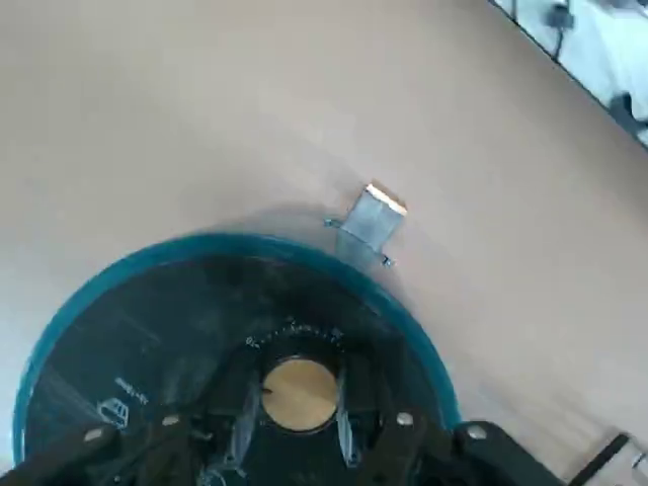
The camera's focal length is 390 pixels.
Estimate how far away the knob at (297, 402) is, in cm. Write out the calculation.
True size: about 3.0 cm
Opposite edges: (290, 429), (310, 359)
Size in pixels = sqrt((310 - 290)^2 + (429 - 359)^2) = 73 px
Depth = focal length * true size / size in pixels = 390 * 3.0 / 73 = 16.0 cm
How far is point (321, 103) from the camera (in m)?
0.416
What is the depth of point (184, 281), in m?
0.170
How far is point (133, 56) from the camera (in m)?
0.417
